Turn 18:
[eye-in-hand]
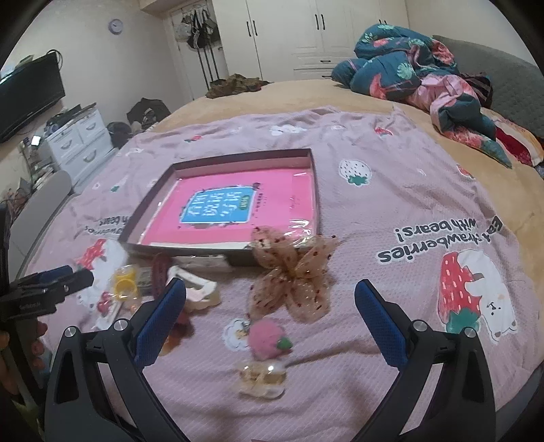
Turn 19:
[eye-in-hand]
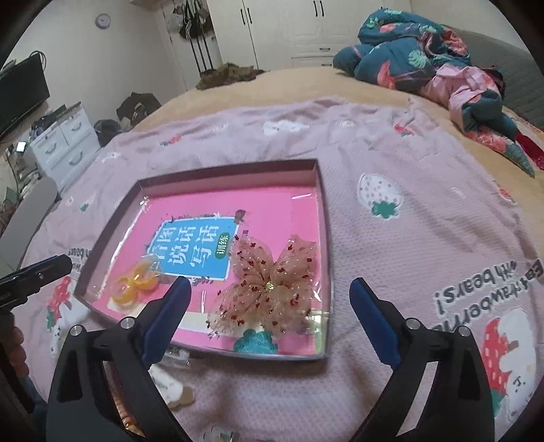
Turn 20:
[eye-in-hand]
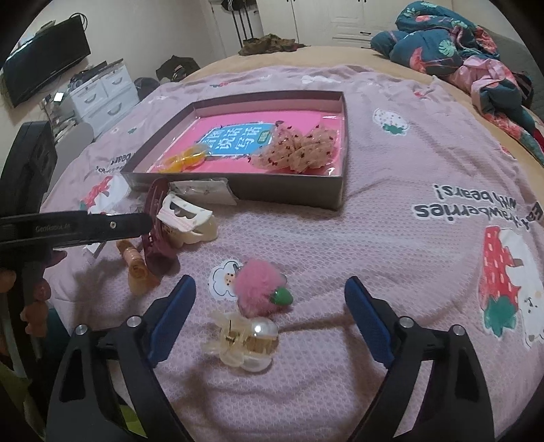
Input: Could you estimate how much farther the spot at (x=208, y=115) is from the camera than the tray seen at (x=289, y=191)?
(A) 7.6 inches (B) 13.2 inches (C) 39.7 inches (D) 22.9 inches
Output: A
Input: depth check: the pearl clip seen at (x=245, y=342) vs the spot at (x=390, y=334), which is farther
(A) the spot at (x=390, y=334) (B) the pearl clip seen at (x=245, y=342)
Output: B
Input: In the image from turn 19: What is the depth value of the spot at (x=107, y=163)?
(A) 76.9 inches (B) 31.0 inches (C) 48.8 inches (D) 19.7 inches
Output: D
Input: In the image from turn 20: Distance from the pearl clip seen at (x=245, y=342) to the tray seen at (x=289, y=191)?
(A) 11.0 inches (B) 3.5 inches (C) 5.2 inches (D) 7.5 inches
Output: C
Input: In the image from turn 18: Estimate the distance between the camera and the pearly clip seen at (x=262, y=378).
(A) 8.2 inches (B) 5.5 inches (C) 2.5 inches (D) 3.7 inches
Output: B
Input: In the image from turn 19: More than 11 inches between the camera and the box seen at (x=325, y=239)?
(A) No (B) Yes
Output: A
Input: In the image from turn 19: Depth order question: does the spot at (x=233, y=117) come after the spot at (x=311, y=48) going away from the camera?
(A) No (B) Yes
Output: A
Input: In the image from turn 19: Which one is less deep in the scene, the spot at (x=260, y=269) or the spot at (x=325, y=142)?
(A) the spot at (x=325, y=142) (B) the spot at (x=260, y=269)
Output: B
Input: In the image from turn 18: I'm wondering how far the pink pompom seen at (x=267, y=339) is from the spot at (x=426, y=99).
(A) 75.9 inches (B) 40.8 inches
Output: B
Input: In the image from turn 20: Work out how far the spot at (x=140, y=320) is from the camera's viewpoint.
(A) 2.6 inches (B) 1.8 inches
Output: A
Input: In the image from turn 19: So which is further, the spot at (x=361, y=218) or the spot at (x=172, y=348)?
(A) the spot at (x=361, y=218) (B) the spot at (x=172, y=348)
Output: A
